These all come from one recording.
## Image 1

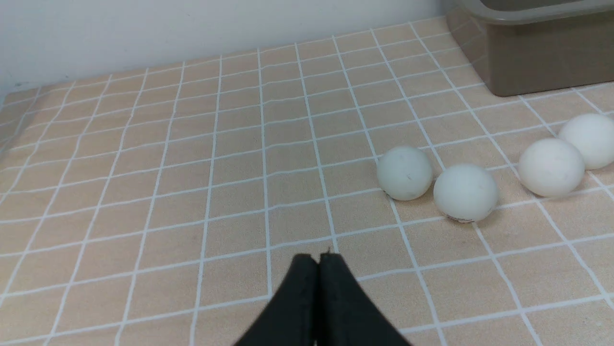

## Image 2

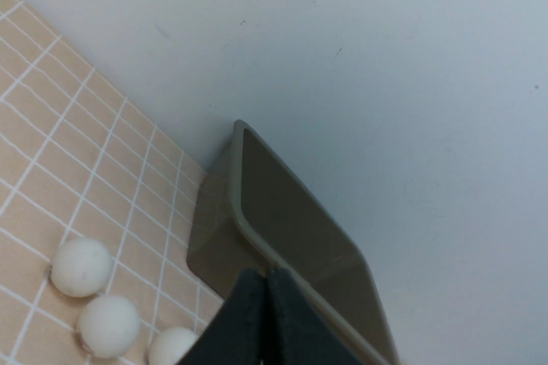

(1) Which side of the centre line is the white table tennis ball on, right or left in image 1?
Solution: right
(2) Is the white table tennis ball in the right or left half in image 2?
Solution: left
